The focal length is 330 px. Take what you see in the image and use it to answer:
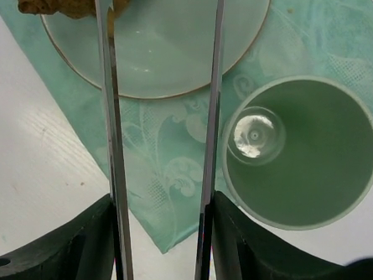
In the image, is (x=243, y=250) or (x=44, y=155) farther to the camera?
(x=44, y=155)

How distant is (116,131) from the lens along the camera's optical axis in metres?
0.306

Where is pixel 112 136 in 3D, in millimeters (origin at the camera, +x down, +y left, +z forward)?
(-3, 69, 306)

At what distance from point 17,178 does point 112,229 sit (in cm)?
23.1

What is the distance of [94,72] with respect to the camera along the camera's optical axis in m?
0.291

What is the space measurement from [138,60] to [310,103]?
0.151 meters

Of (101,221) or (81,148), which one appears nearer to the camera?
(101,221)

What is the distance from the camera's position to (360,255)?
0.321m

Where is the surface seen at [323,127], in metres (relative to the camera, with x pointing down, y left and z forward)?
(-0.008, -0.093, 0.227)

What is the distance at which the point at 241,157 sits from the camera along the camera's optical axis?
304mm

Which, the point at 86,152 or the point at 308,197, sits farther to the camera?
the point at 86,152

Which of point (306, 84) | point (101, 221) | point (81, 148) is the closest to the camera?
point (101, 221)

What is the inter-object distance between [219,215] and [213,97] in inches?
7.48

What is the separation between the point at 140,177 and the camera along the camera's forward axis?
1.012 feet

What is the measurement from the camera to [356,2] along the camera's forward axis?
290 mm

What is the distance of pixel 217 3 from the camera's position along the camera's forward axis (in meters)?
0.289

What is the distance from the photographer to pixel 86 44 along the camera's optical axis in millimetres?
291

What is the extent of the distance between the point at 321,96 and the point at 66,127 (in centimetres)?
22.2

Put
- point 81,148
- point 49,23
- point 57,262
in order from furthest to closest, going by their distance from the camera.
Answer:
point 81,148, point 49,23, point 57,262

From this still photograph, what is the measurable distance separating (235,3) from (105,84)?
13.1 centimetres

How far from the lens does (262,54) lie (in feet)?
0.967

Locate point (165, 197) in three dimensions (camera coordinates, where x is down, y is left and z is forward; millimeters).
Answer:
(54, 20, 308)

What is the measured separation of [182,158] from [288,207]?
119mm
